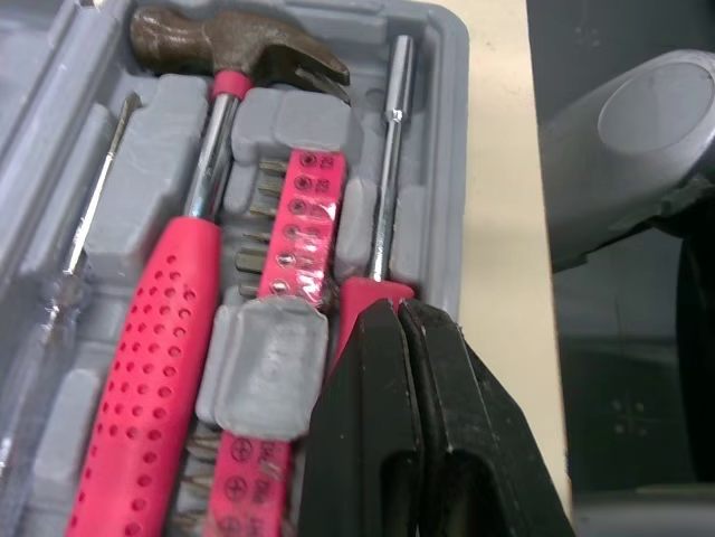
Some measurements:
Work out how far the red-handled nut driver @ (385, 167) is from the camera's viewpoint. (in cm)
13.0 centimeters
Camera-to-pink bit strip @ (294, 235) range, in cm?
11.5 centimeters
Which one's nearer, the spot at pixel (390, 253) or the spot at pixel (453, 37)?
the spot at pixel (390, 253)
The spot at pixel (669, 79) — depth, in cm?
23.3 centimeters
